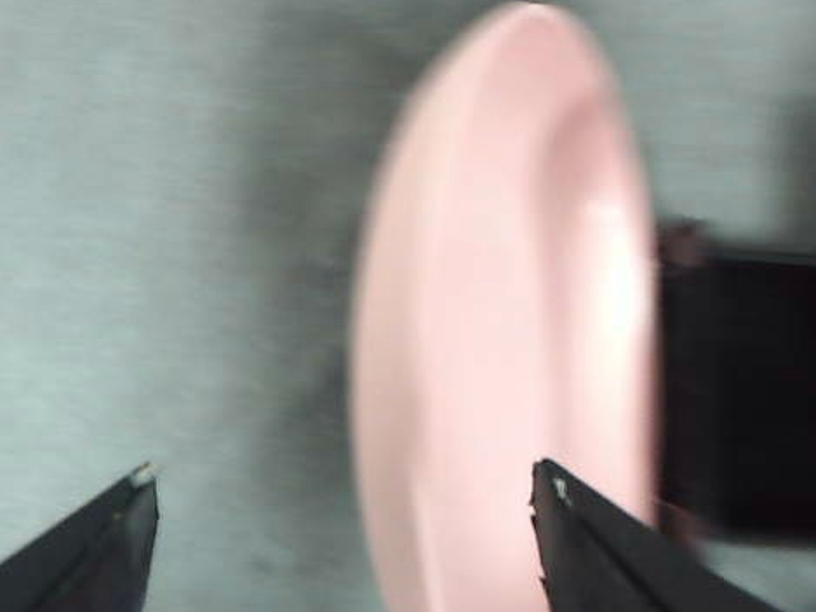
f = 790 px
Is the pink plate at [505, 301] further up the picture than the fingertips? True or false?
true
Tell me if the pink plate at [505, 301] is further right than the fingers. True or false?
true
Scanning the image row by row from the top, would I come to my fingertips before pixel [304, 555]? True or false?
true
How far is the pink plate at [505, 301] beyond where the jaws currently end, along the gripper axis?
5.3in
